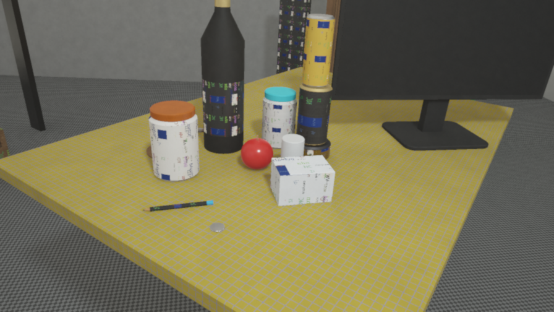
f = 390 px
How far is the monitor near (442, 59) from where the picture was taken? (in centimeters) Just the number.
91.4

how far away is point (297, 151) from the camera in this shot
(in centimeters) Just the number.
74.1

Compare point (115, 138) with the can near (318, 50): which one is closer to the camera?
can near (318, 50)

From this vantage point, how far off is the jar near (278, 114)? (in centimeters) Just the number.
84.6

